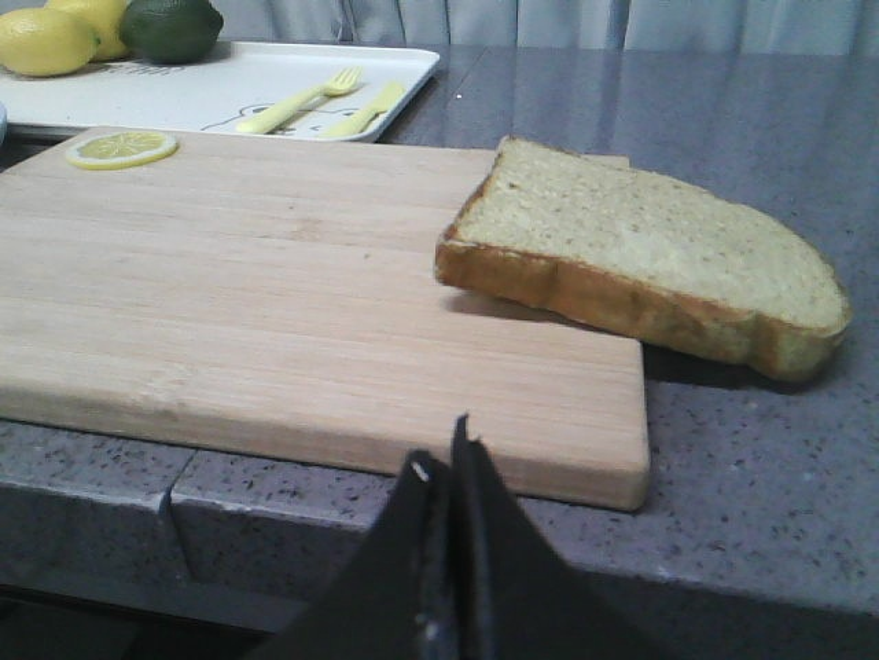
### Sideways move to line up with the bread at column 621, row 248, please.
I'd say 6.3 centimeters to the right.

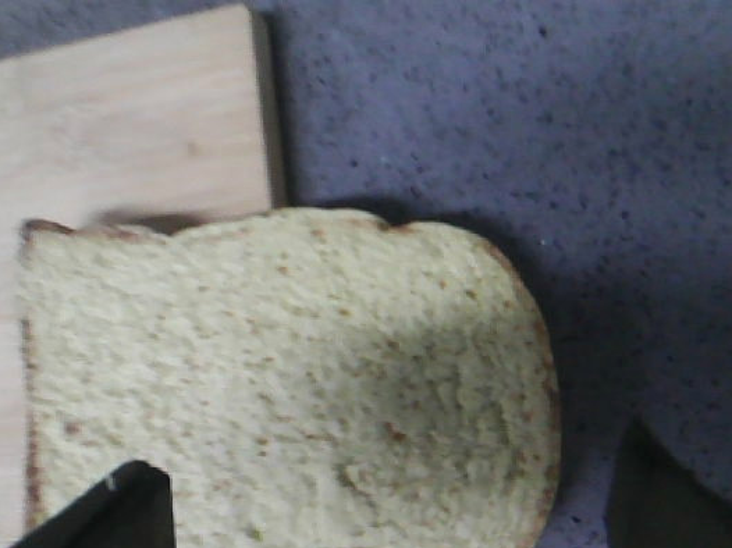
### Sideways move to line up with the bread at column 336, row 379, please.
I'd say 1.3 centimeters to the left.

